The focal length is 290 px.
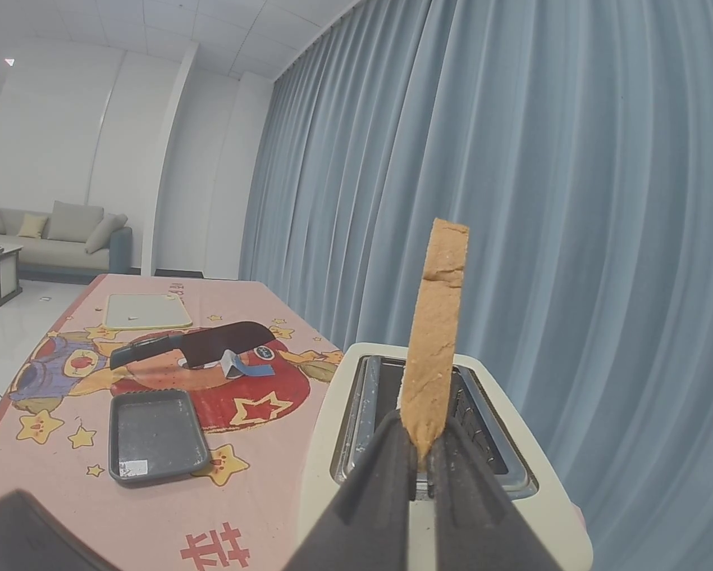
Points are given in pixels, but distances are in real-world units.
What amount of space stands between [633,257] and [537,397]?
463 millimetres

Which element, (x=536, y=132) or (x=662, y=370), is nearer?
(x=662, y=370)

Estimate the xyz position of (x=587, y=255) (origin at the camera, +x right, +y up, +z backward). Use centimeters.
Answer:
(59.0, 7.0, -59.7)

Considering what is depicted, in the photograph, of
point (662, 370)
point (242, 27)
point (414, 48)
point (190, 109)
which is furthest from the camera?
point (190, 109)

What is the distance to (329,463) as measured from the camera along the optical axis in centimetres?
12.7

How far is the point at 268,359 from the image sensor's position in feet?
1.825

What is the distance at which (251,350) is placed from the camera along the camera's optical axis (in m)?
0.578

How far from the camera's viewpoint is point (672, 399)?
0.396 metres

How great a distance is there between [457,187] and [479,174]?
9.6 centimetres

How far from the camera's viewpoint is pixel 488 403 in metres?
0.186

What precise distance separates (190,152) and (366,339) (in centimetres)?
369.4

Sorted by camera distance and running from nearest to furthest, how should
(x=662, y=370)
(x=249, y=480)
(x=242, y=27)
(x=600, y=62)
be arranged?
(x=249, y=480) → (x=662, y=370) → (x=600, y=62) → (x=242, y=27)

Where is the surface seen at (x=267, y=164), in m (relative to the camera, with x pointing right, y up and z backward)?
(-1.061, 1.356, -3.199)

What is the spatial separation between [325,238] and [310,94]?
4.982ft

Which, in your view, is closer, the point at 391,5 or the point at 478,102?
the point at 478,102

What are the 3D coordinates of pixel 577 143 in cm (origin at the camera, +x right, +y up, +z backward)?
(58.2, 38.7, -58.2)

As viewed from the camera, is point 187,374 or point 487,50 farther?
point 487,50

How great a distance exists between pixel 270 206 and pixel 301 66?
160.0cm

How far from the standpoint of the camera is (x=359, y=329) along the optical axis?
136.6 cm

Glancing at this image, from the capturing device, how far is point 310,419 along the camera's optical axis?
1.296ft

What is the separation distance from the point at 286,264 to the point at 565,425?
2157 mm

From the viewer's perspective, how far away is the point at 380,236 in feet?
4.158

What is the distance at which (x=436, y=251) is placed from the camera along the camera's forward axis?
0.088m
